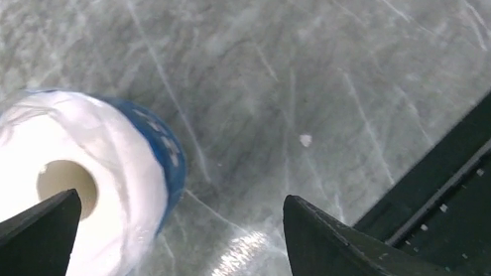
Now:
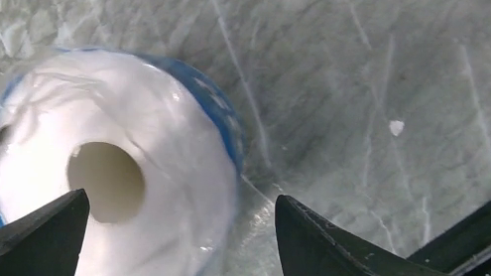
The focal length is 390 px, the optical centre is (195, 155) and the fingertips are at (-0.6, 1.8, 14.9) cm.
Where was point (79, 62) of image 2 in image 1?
[42, 98]
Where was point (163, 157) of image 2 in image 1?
[112, 168]
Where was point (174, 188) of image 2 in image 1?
[121, 192]
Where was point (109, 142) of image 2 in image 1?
[70, 159]
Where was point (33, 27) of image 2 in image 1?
[6, 82]
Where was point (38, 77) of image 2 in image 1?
[12, 108]
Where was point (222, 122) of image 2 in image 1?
[156, 140]
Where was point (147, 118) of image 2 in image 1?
[99, 139]
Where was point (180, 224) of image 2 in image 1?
[126, 223]
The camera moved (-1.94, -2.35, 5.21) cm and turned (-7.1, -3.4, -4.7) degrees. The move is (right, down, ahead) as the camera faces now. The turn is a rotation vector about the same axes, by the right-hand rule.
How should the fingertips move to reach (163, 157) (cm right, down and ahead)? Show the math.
Same point in image 1: (112, 168)
Lens distortion: small
Without the rotation = (112, 168) rotated by (7.1, 3.4, 4.7) degrees = (137, 114)
Parallax in y = 114 − 157 = -43 px
Pixels from centre = 114 − 155 = -41 px
Depth = (focal length × move down − pixels from centre × move ahead) / parallax = (390 × (-2.35) − (-41) × 5.21) / (-43) = (-916.5 − (-213.61)) / (-43) = -702.89 / (-43) = 16.3 cm
Right of the camera = (x − centre x) × depth / focal length = (163 − 195) × 16.3 / 390 = -1.3 cm
Down from the camera = (y − centre y) × depth / focal length = (157 − 155) × 16.3 / 390 = 0.1 cm
From the fingertips = (right, down, depth) − fingertips = (-1.3, 0.1, 16.3) − (-0.6, 1.8, 14.9) = (-0.7, -1.7, 1.4) cm
If I closed now, would that point be between the fingertips? no
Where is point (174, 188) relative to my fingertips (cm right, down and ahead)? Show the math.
Same point in image 1: (121, 192)
Lens distortion: small
Without the rotation = (121, 192) rotated by (7.1, 3.4, 4.7) degrees = (144, 138)
Parallax in y = 138 − 188 = -50 px
Pixels from centre = 138 − 155 = -17 px
Depth = (focal length × move down − pixels from centre × move ahead) / parallax = (390 × (-2.35) − (-17) × 5.21) / (-50) = (-916.5 − (-88.57)) / (-50) = -827.93 / (-50) = 16.6 cm
Right of the camera = (x − centre x) × depth / focal length = (174 − 195) × 16.6 / 390 = -0.9 cm
Down from the camera = (y − centre y) × depth / focal length = (188 − 155) × 16.6 / 390 = 1.4 cm
From the fingertips = (right, down, depth) − fingertips = (-0.9, 1.4, 16.6) − (-0.6, 1.8, 14.9) = (-0.3, -0.4, 1.7) cm
If I closed now, would that point be between the fingertips? maybe
